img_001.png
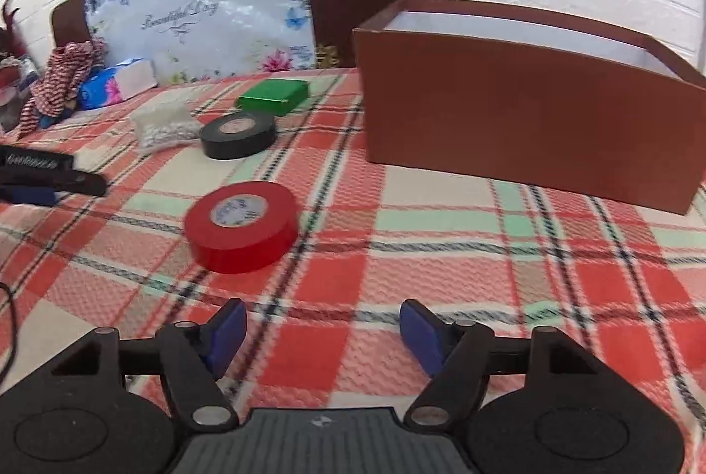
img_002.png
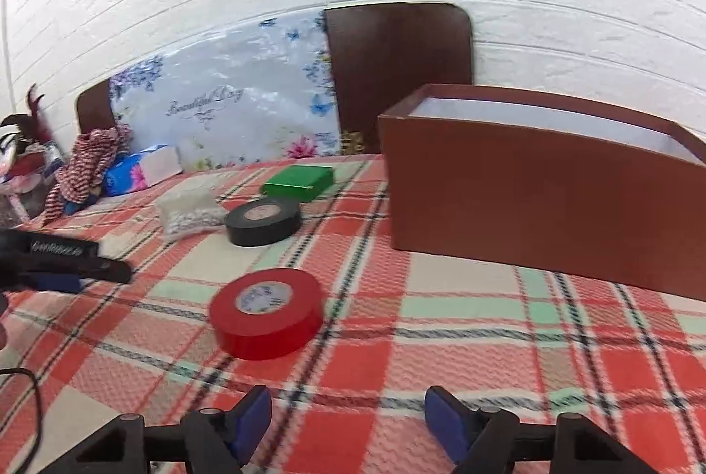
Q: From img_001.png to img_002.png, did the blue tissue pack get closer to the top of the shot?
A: no
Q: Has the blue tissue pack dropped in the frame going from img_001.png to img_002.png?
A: yes
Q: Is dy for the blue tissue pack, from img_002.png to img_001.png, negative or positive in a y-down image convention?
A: negative
